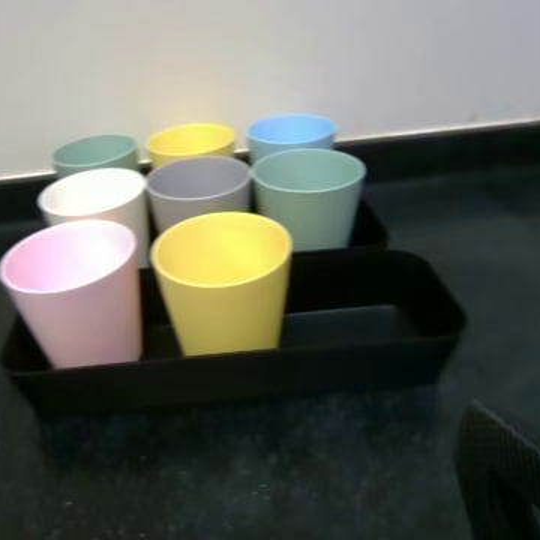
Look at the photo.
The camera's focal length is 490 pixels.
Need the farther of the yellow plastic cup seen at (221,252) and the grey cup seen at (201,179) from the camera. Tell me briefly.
Farther: the grey cup
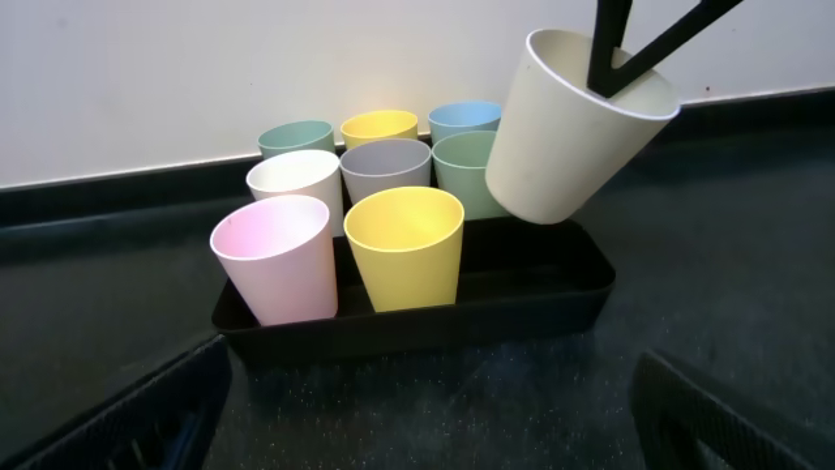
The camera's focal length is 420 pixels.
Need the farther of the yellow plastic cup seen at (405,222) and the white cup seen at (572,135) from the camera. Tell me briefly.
Farther: the yellow plastic cup
